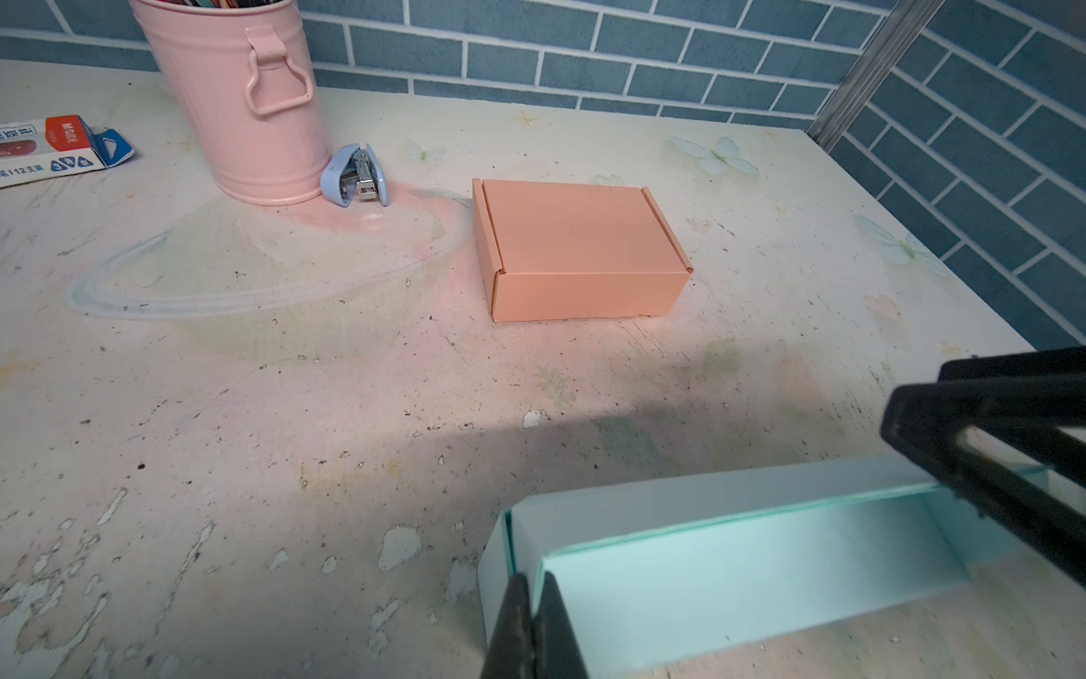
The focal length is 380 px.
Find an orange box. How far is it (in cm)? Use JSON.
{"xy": [582, 253], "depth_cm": 27.5}
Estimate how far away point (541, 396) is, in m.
0.26
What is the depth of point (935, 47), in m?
0.51
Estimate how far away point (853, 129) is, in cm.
60.8
